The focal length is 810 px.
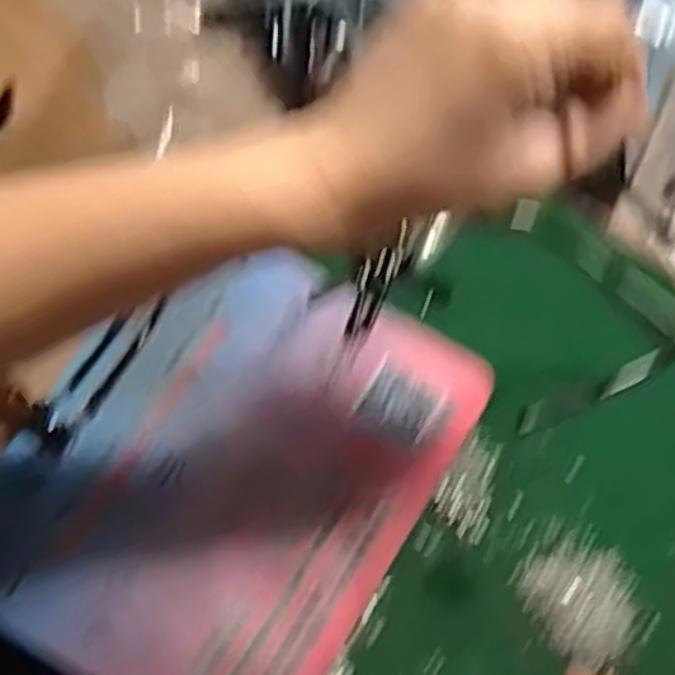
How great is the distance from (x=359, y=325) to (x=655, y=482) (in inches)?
7.01

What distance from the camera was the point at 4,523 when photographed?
398 mm

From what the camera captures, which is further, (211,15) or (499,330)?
(211,15)

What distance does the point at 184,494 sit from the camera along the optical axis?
15.99 inches

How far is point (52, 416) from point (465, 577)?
22.5cm

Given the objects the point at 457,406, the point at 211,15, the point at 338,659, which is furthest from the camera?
the point at 211,15

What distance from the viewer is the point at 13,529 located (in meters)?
0.40

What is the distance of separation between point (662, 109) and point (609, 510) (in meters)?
0.22

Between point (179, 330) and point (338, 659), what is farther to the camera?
point (179, 330)

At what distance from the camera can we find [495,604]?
0.39m

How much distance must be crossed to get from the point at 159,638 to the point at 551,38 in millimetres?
311

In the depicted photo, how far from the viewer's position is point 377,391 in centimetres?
42.1

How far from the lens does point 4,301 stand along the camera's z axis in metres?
0.28

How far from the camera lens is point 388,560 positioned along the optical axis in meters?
0.39

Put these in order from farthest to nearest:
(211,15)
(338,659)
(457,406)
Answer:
(211,15) → (457,406) → (338,659)

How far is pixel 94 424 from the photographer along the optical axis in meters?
0.42

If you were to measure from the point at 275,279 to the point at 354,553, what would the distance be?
151mm

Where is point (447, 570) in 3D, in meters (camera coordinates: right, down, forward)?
(0.055, 0.116, 0.395)

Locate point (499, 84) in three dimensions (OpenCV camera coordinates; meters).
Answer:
(0.048, -0.075, 0.246)

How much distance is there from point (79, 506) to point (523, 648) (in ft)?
0.76

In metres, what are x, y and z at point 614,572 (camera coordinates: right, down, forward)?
(0.137, 0.116, 0.391)

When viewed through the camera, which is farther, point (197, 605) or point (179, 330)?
point (179, 330)

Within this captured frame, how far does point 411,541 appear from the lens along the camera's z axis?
1.303ft
